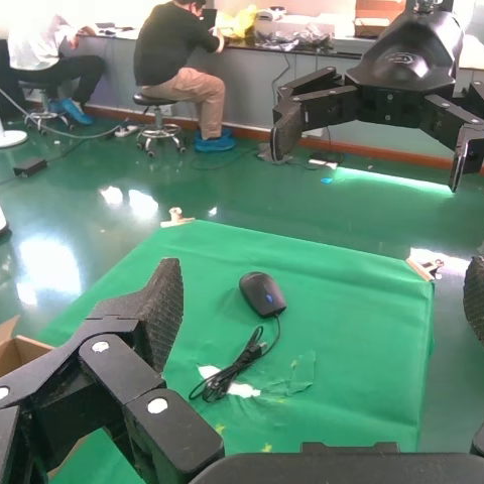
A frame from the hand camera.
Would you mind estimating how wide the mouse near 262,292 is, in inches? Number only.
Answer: 2.4
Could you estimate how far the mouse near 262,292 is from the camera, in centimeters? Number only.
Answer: 74.7
